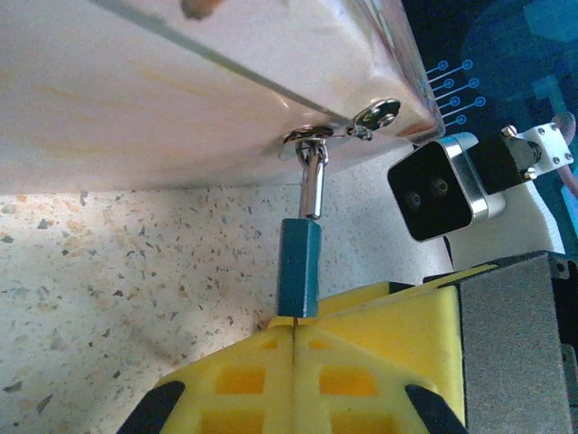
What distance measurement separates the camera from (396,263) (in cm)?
34.1

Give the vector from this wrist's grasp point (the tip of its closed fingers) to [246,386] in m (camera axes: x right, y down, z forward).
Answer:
(-0.010, 0.001, -0.020)

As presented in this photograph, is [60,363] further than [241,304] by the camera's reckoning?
No

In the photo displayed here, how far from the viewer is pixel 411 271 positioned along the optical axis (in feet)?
1.256

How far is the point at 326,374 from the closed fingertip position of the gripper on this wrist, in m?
0.023

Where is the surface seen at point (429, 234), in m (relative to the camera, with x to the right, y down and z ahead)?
(0.067, 0.009, 0.166)

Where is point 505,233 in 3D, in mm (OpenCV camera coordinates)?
(94, 7, 152)

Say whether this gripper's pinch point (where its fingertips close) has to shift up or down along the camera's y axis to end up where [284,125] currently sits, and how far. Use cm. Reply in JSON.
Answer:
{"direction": "up", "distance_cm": 5.7}

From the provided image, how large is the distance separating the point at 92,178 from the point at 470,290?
0.113 meters

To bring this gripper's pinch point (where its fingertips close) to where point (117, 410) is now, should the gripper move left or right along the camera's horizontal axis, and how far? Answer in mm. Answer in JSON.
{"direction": "left", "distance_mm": 46}

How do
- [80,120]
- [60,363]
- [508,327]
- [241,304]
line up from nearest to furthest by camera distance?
[80,120]
[60,363]
[508,327]
[241,304]

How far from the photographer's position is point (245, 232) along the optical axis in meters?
0.158

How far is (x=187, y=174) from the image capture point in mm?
114

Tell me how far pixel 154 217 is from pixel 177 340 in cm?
4.1

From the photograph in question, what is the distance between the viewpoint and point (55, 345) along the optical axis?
3.28 inches

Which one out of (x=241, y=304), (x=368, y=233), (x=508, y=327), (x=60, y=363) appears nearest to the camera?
(x=60, y=363)

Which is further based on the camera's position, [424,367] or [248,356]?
[424,367]

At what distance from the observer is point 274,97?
0.071m

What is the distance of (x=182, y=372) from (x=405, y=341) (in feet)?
0.204

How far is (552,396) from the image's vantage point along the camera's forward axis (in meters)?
0.111

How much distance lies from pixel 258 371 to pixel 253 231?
0.312ft

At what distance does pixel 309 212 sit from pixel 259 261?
7.3 centimetres

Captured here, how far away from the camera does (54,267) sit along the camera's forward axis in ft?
0.288

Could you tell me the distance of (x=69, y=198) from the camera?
0.316 ft

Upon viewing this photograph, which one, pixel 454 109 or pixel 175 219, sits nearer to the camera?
pixel 175 219

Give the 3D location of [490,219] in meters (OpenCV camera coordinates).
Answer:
(0.090, 0.001, 0.155)

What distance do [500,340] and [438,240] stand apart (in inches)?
20.16
